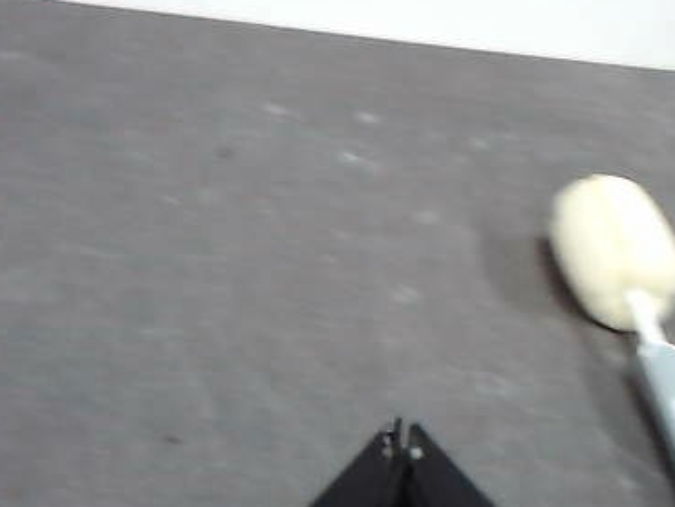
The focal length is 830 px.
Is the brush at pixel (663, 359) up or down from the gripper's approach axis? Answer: down
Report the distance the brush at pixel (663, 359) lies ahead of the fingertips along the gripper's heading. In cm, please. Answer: roughly 19.3 centimetres
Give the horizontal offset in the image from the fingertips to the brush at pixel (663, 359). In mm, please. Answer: right by 107 millimetres
